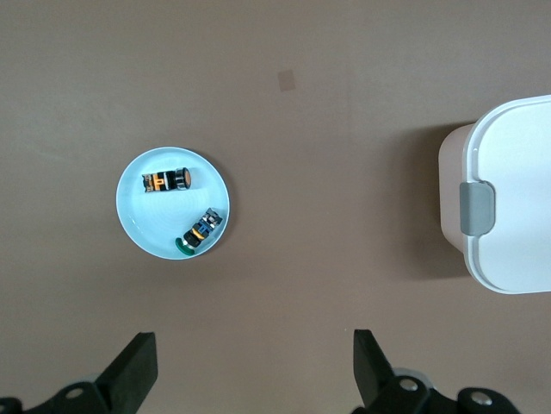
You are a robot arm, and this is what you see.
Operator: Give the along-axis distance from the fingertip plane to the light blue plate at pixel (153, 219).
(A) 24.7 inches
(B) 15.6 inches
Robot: B
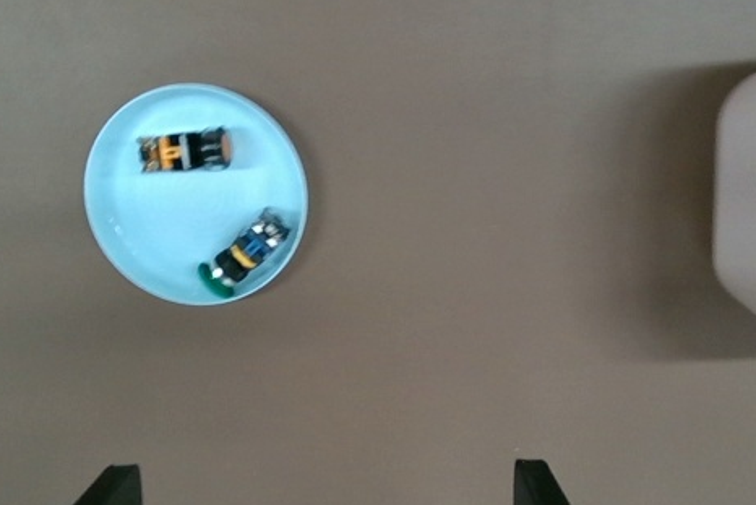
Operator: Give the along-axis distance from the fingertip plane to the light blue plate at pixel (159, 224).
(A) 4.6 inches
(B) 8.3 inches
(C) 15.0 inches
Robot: C
